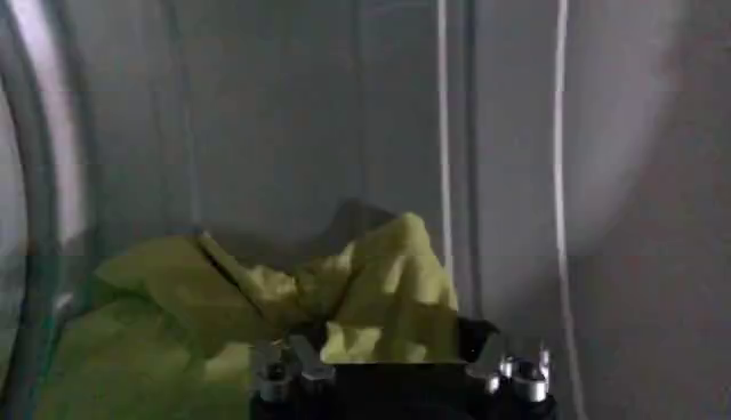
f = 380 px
Looking at this photo, what's the depth of the point at (403, 192)? I need it in metres. Tell me briefly.
0.18 m.
how far away is the point at (387, 196) from the camera in this shot
I need it in metres. Tell me briefly.
It's about 0.18 m away.
Give me the depth of the point at (392, 195). I need it in metres. Tell me briefly.
0.18 m or so.
